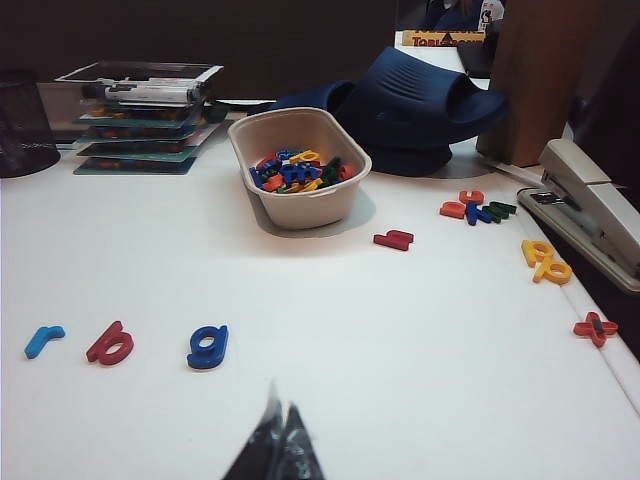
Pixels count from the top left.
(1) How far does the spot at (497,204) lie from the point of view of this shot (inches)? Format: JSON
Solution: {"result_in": 17.5}
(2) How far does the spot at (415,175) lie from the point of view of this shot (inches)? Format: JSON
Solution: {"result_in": 20.0}
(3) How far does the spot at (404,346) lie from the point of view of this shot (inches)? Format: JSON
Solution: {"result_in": 11.6}
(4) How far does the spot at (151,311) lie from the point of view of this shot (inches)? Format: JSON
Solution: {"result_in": 12.8}
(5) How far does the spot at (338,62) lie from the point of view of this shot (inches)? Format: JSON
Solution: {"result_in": 25.3}
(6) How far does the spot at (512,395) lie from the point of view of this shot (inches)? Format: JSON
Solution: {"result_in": 10.4}
